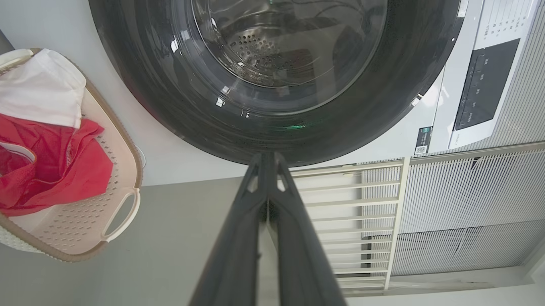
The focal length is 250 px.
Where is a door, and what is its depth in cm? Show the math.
Location: (145, 74)
Edge pixels: (108, 54), (447, 54)
Apparent size = 447 - 108 = 339 px
True size ~ 49.2 cm
Distance from the camera = focal length * true size / apparent size = 250 * 49.2 / 339 = 36.3 cm
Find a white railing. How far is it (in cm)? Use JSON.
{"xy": [347, 204], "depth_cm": 208.2}
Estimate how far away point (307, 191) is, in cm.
206.6
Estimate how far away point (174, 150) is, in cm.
53.2
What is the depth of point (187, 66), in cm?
40.9
